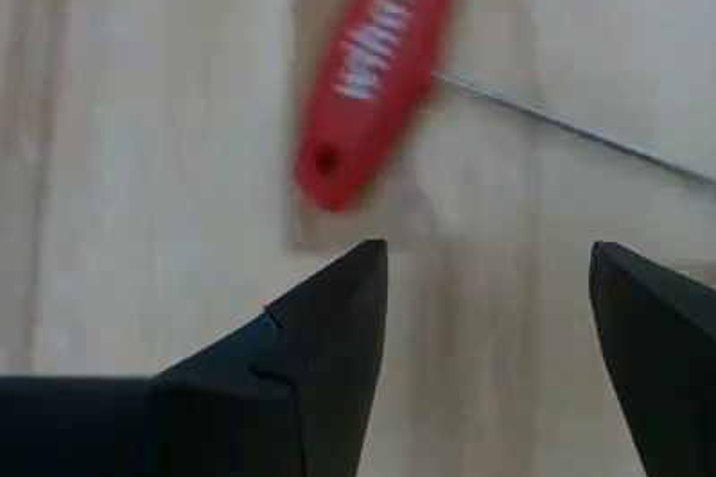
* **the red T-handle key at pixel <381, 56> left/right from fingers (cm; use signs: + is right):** -2.3
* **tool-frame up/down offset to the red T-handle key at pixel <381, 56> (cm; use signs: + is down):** -3.4
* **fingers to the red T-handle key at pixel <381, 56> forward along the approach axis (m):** 0.037
